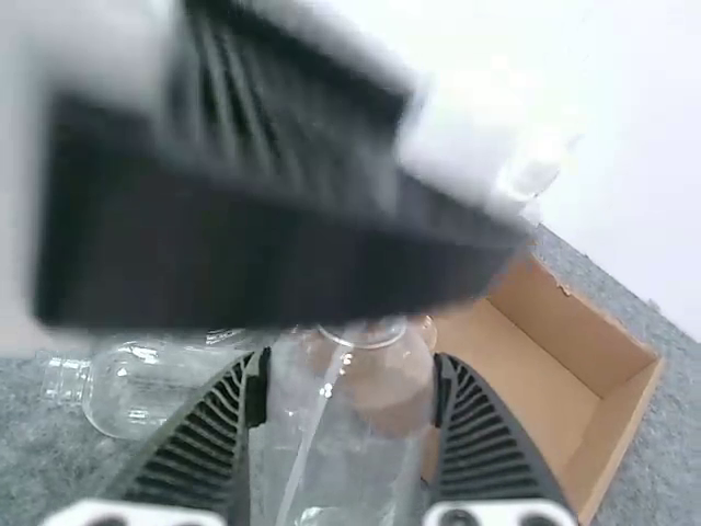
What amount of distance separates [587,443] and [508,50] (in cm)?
34.9

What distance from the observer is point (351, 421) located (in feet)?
0.370

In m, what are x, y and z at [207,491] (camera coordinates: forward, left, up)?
(0.081, 0.025, -0.037)

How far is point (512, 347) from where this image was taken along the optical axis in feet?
1.127

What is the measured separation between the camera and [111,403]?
22.5 cm

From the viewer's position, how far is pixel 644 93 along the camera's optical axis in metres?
0.405

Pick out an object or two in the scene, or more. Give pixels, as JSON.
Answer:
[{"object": "clear bottle", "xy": [347, 385]}]

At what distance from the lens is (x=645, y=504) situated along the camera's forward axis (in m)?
0.291

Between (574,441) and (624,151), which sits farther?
(624,151)

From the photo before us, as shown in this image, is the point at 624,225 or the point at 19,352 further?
the point at 624,225

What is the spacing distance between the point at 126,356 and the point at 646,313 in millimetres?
418

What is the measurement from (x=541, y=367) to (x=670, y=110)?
9.37 inches

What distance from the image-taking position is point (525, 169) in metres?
0.225

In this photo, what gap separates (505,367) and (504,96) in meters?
0.278

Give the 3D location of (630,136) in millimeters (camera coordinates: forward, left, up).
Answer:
(422, -229, 108)

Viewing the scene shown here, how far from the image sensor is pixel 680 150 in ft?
1.319

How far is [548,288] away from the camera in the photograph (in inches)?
13.26

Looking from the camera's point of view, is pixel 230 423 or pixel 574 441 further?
pixel 574 441
